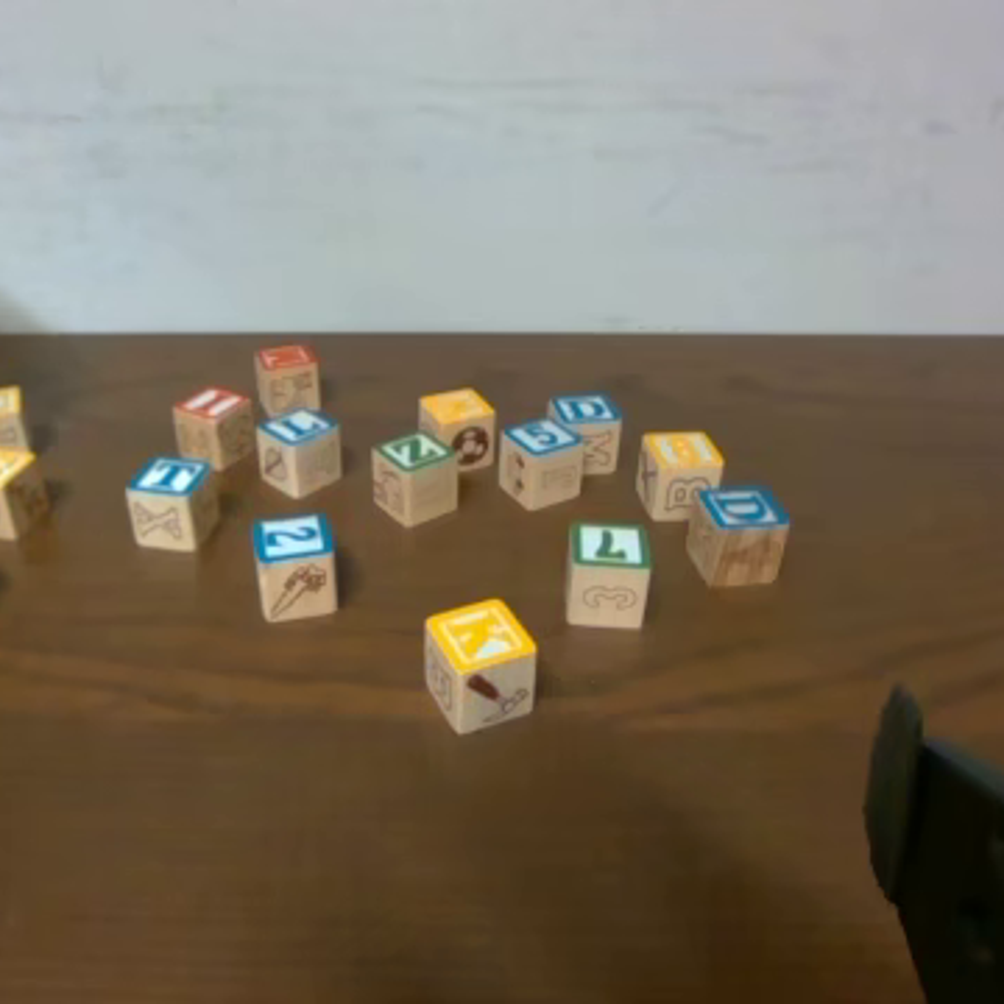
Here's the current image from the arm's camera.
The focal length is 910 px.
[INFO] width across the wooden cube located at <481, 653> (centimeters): 4
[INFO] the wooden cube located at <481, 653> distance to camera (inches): 12
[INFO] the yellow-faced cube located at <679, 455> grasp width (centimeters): 4
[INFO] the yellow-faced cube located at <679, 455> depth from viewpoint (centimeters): 42
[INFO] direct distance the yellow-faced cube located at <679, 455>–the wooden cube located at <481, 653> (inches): 7
